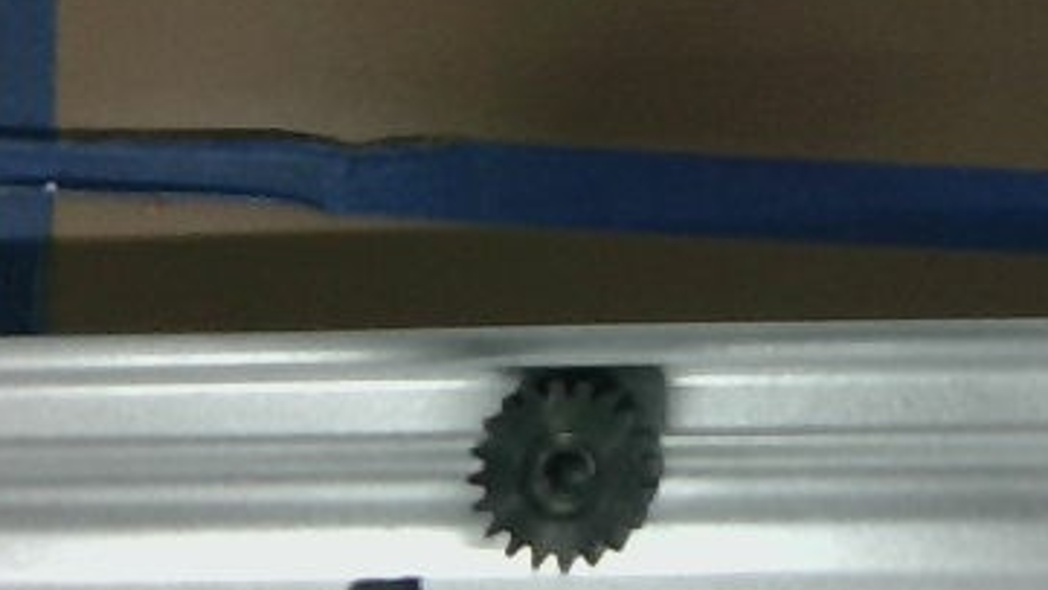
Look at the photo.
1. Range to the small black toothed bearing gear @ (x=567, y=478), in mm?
157 mm
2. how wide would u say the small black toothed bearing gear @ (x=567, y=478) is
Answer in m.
0.020 m
